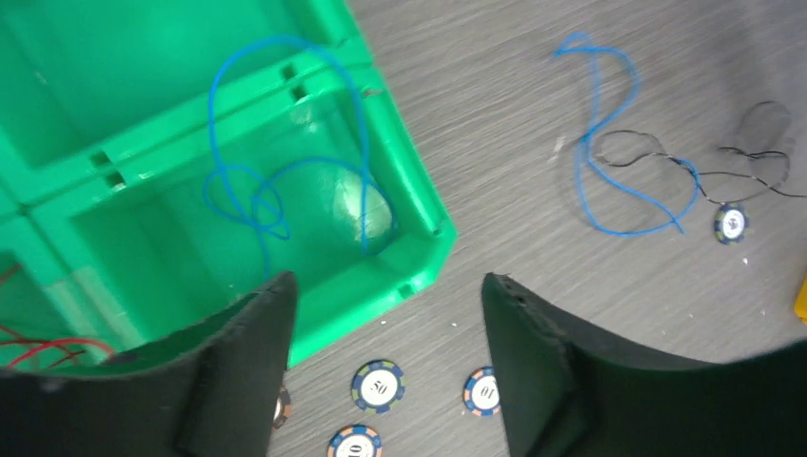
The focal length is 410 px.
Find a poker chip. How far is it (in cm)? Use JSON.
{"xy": [379, 383], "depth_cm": 30.0}
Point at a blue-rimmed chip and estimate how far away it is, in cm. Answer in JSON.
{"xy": [732, 216], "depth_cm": 38.2}
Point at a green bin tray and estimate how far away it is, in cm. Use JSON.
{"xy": [164, 261], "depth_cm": 25.0}
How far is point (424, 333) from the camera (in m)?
0.309
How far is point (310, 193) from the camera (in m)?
0.275
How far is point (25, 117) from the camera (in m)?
0.187
